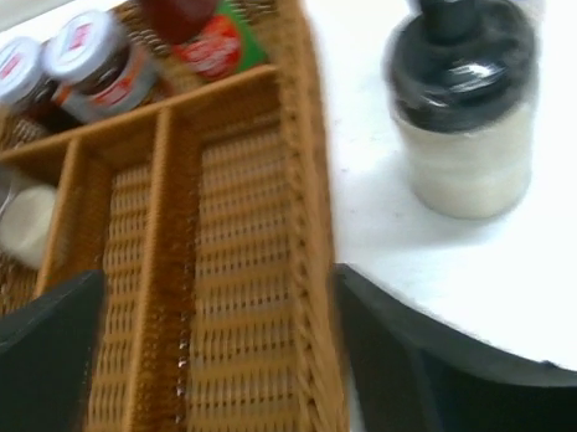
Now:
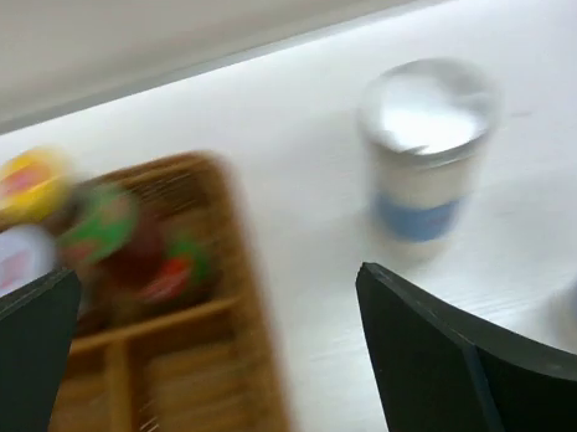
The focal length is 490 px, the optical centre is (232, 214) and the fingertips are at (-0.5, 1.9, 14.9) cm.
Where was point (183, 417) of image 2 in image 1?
[225, 200]
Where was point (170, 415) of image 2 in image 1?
[215, 198]
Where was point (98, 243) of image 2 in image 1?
out of view
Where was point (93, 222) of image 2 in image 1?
out of view
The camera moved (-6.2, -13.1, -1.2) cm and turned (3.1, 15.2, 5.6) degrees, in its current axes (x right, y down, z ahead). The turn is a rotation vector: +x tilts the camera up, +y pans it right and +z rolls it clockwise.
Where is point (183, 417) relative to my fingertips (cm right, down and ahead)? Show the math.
Match in image 1: (225, 200)
Lens distortion: small
Without the rotation = (225, 200) rotated by (-3.1, -15.2, -5.6) degrees = (91, 234)
Parallax in y = 234 - 417 = -183 px
Pixels from centre = 234 - 214 = 20 px
Depth = (focal length * move down - pixels from centre * move ahead) / parallax = (490 * (-13.1) - 20 * (-1.2)) / (-183) = (-6419 - (-24)) / (-183) = -6395 / (-183) = 34.9 cm
Right of the camera = (x - centre x) * depth / focal length = (183 - 232) * 34.9 / 490 = -3.5 cm
Down from the camera = (y - centre y) * depth / focal length = (417 - 214) * 34.9 / 490 = 14.5 cm
From the fingertips = (right, down, depth) - fingertips = (-3.5, 14.5, 34.9) - (-0.5, 1.9, 14.9) = (-3.0, 12.6, 20.0) cm
Would the fingertips close on that exact spot? no
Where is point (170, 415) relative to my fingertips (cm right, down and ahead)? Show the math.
Match in image 1: (215, 198)
Lens distortion: small
Without the rotation = (215, 198) rotated by (-3.1, -15.2, -5.6) degrees = (80, 233)
Parallax in y = 233 - 415 = -182 px
Pixels from centre = 233 - 214 = 19 px
Depth = (focal length * move down - pixels from centre * move ahead) / parallax = (490 * (-13.1) - 19 * (-1.2)) / (-182) = (-6419 - (-22.8)) / (-182) = -6396.2 / (-182) = 35.1 cm
Right of the camera = (x - centre x) * depth / focal length = (170 - 232) * 35.1 / 490 = -4.4 cm
Down from the camera = (y - centre y) * depth / focal length = (415 - 214) * 35.1 / 490 = 14.4 cm
From the fingertips = (right, down, depth) - fingertips = (-4.4, 14.4, 35.1) - (-0.5, 1.9, 14.9) = (-3.9, 12.5, 20.2) cm
Would the fingertips close on that exact spot? no
